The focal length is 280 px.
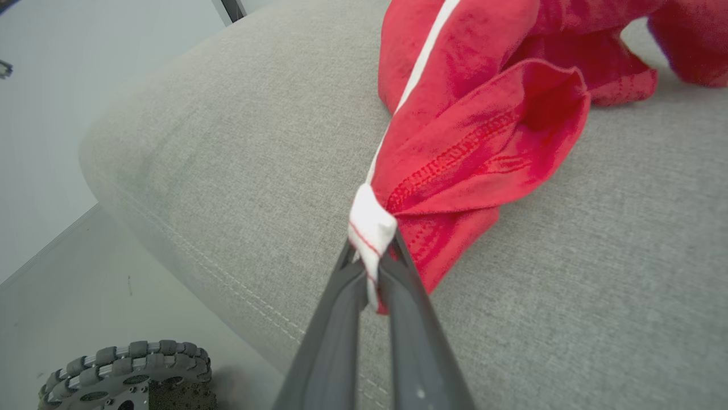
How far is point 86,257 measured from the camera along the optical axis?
0.70 metres

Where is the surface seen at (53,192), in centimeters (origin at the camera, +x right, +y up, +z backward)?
(-77.9, 2.8, -67.1)

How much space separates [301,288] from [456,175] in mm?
100

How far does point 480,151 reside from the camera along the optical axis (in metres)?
0.11

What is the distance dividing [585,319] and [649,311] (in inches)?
0.88

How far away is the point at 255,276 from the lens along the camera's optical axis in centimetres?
16.7

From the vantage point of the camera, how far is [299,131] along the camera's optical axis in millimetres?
217

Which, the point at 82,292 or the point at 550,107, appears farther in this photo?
the point at 82,292

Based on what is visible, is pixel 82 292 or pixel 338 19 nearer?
pixel 338 19

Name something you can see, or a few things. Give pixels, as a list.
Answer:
- ribbed wheel (125, 370)

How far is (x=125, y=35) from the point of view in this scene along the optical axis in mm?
678

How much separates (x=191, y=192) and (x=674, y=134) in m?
0.31

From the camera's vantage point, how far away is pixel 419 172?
0.10m

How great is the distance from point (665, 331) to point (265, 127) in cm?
25.9

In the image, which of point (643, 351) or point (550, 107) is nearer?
point (643, 351)

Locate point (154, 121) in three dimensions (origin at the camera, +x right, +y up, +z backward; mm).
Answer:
(-235, 92, -310)

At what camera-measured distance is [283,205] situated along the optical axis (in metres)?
0.18

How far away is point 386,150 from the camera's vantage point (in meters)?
0.11
